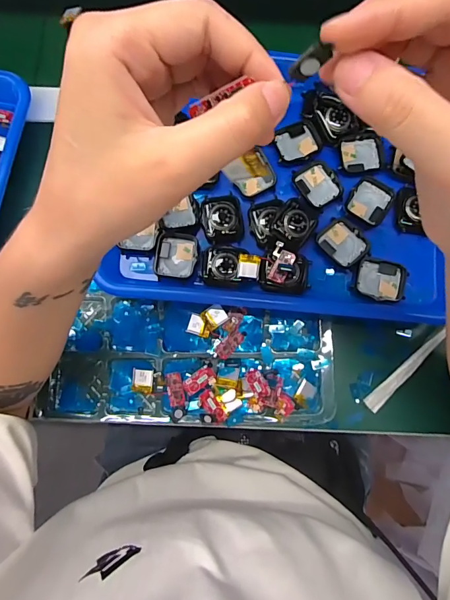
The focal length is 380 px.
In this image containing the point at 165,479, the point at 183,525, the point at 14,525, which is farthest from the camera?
the point at 165,479

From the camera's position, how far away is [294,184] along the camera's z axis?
0.356m

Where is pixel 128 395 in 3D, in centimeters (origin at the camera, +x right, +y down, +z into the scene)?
(-8.7, 8.6, 34.8)

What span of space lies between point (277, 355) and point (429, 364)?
5.15 inches

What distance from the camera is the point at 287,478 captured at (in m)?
0.423

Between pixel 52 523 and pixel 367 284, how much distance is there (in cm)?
31.3

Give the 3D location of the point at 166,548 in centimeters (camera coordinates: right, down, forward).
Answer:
(-3.9, 16.7, 25.8)

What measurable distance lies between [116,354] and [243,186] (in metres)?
0.193

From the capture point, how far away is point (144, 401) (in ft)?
1.137

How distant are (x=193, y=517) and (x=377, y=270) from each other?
25.8 cm

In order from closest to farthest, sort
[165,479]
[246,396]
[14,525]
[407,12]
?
[407,12]
[14,525]
[246,396]
[165,479]

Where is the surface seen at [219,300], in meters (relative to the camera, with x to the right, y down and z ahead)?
(-0.005, 0.001, 0.349)

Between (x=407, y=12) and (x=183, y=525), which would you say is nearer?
(x=407, y=12)

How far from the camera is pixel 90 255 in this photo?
16.7cm

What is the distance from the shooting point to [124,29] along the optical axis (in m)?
0.123

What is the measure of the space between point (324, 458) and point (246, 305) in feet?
0.789

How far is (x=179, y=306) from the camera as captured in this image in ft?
1.169

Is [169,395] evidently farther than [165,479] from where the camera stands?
No

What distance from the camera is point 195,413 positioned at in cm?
33.8

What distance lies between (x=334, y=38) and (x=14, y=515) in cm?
30.4

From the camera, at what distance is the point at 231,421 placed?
0.331 meters

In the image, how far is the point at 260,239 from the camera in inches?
13.80

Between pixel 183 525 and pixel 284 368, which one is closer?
pixel 183 525
